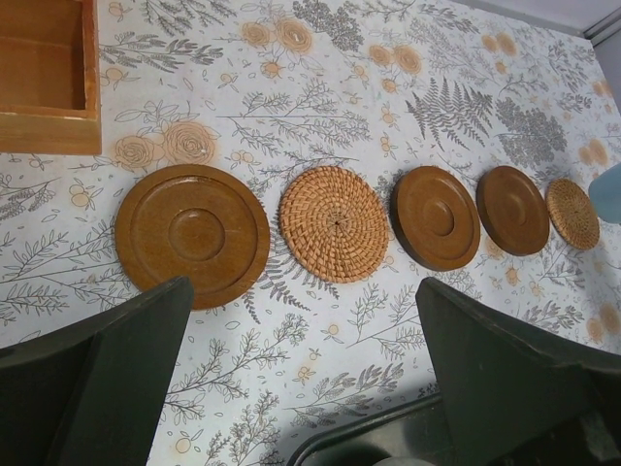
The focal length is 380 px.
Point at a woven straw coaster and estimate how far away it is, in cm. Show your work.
Position in the image: (333, 216)
Opposite edges: (293, 182), (377, 266)
Apparent span = √((377 − 293)² + (266 − 182)²) = 119 px
Physical span ≈ 10.5 cm
Depth = focal length × physical span ÷ apparent span = 380 × 10.5 ÷ 119 = 33.5 cm
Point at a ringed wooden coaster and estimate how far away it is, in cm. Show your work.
Position in the image: (514, 216)
Opposite edges: (490, 172), (536, 252)
Apparent span = √((536 − 490)² + (252 − 172)²) = 92 px
Physical span ≈ 10.6 cm
Depth = focal length × physical span ÷ apparent span = 380 × 10.6 ÷ 92 = 43.8 cm
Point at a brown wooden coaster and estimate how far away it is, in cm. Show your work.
Position in the image: (190, 220)
Opposite edges: (120, 208), (266, 260)
Apparent span = √((266 − 120)² + (260 − 208)²) = 155 px
Physical span ≈ 10.7 cm
Depth = focal length × physical span ÷ apparent span = 380 × 10.7 ÷ 155 = 26.2 cm
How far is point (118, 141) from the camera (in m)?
0.277
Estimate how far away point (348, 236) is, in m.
0.333
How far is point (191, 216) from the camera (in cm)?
27.8
